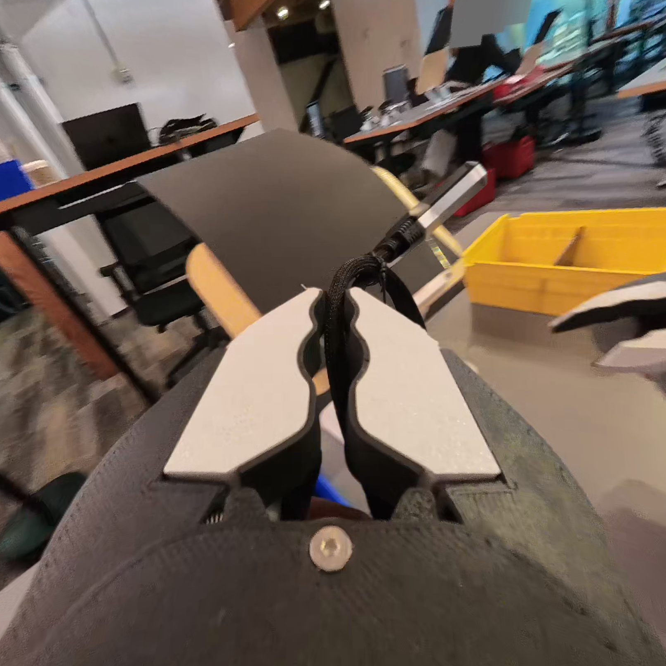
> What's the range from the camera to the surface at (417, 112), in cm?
about 243.9 cm
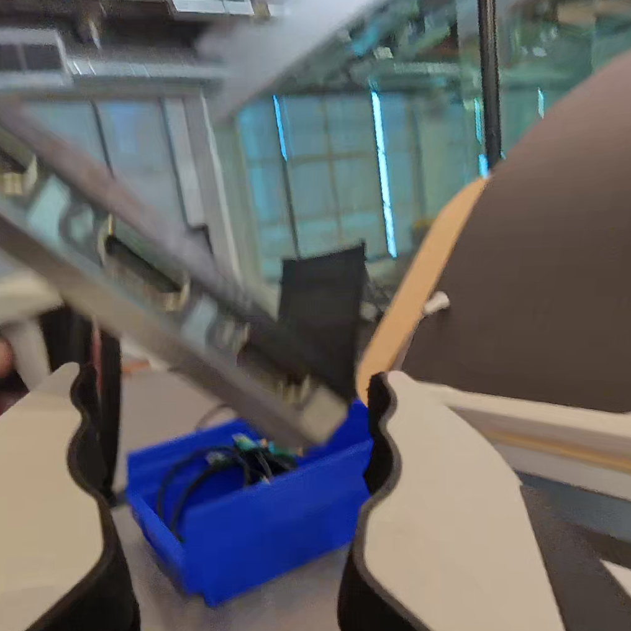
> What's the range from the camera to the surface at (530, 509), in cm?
about 8.5 cm
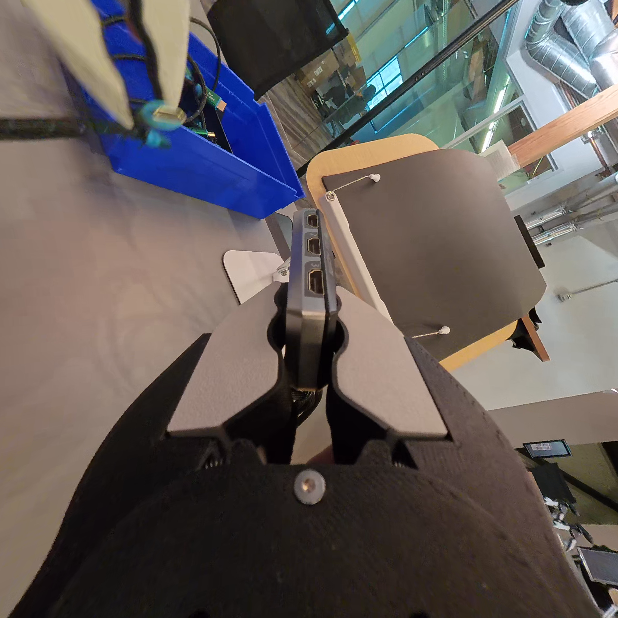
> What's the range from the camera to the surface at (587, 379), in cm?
about 356.1 cm
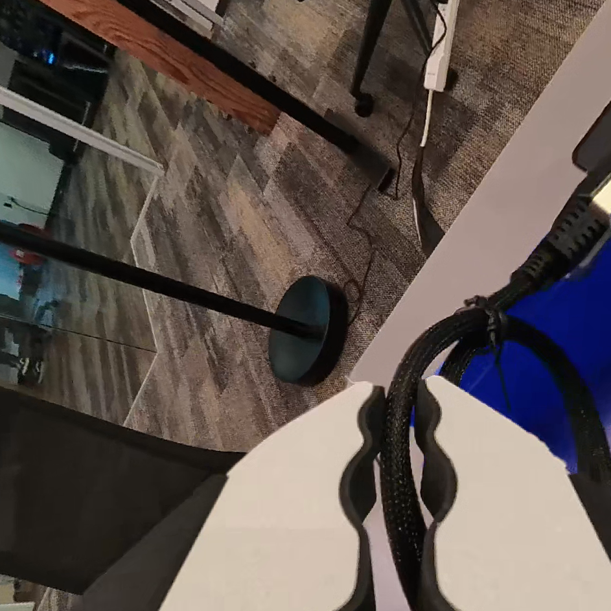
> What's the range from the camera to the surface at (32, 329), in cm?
about 553.5 cm
